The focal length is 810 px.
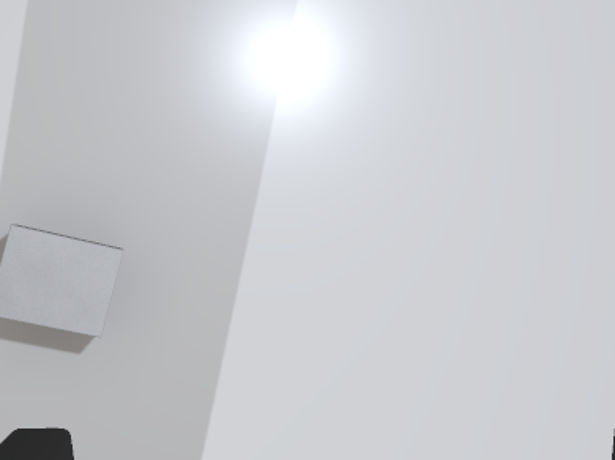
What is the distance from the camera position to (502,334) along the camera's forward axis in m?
0.44

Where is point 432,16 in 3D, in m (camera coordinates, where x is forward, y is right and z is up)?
(0.430, 0.067, 0.114)

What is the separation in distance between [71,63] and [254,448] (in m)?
0.21

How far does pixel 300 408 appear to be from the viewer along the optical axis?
414 millimetres

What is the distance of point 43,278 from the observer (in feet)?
1.16

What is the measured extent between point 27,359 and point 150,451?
0.238ft

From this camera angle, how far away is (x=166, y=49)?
15.62 inches

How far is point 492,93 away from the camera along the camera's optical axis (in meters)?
0.44

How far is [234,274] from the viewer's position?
406 millimetres

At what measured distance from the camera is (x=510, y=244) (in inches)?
17.37

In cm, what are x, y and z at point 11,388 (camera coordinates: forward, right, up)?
(38.1, -13.6, -7.3)

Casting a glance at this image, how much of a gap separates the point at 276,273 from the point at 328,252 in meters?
0.03

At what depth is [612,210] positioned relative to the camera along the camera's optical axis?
1.496 ft
